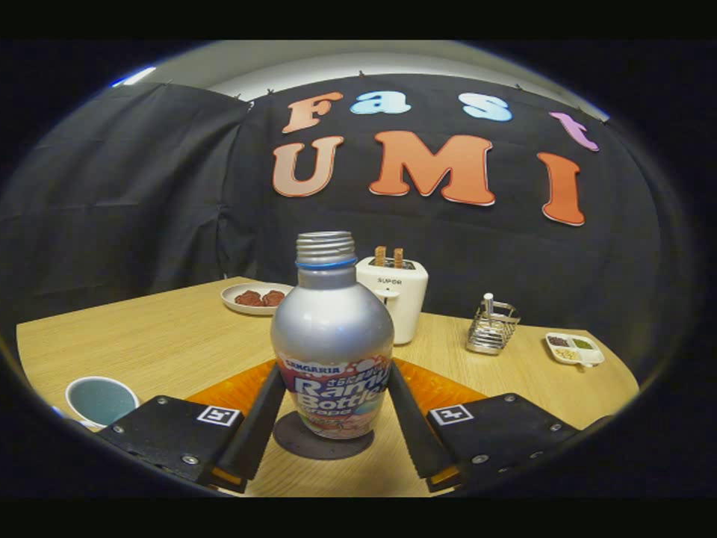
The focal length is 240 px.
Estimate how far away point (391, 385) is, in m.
0.129
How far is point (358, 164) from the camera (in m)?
0.725
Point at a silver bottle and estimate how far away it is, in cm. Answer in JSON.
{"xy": [331, 329], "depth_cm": 10.4}
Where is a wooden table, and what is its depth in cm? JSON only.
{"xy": [144, 343], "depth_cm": 29.9}
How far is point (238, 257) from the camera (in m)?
0.881
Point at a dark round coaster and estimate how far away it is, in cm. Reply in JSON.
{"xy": [302, 446], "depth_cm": 16.6}
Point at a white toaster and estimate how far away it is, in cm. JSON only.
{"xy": [401, 299], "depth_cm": 40.0}
